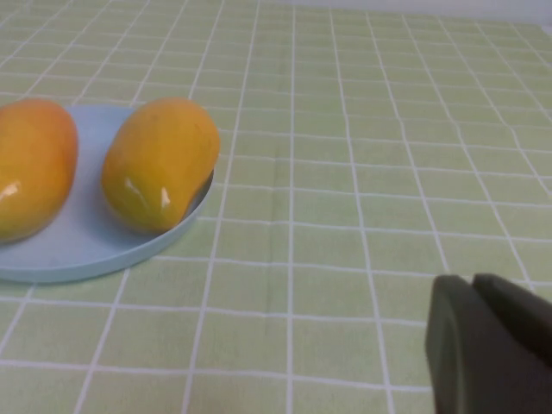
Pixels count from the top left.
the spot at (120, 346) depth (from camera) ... 10.7 in
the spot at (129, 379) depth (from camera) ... 10.1 in
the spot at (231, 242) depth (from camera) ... 13.3 in
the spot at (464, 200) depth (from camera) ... 15.4 in
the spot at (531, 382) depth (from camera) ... 2.6 in
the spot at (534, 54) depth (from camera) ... 24.9 in
